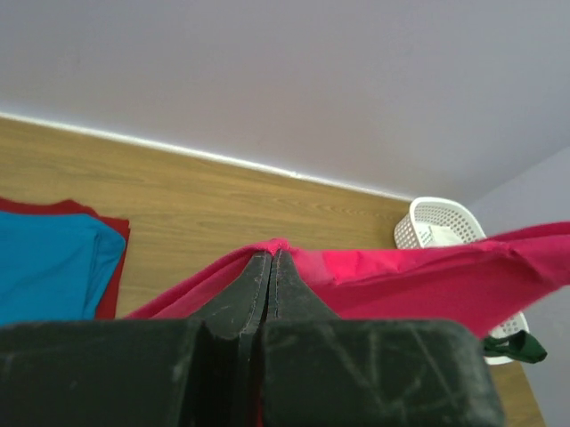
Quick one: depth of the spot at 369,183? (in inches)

33 inches.

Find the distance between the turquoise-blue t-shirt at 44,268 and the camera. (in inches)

Maybe 16 inches.

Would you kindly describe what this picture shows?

A dark gripper holds a pinkish-red cloth above a wooden surface, with folded blue and dark red fabric on the left and a white basket containing some items on the right.

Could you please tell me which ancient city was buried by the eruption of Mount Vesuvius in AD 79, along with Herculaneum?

Pompeii

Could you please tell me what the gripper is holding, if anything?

A pinkish-red piece of fabric

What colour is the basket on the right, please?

The basket is white.

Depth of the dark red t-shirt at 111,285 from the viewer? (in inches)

About 18 inches.

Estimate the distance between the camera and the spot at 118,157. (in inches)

About 23 inches from the camera.

